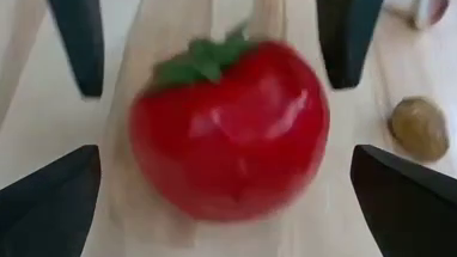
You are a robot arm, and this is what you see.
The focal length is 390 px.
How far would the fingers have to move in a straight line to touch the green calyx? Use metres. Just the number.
0.03
